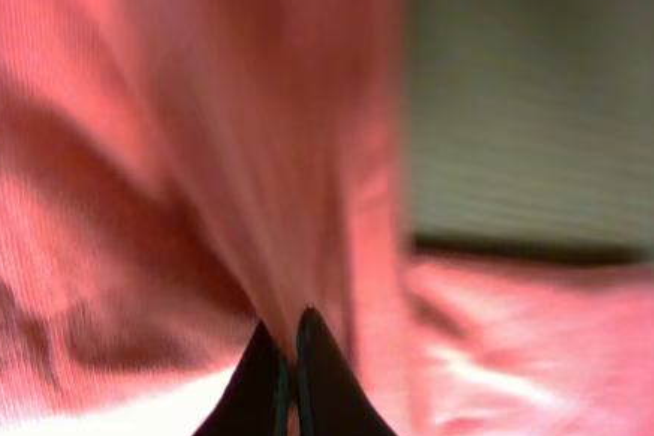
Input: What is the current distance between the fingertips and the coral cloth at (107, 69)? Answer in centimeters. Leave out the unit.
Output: 7.7
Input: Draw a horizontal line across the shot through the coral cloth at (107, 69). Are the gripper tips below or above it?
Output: below
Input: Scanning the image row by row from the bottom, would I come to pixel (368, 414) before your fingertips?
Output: yes
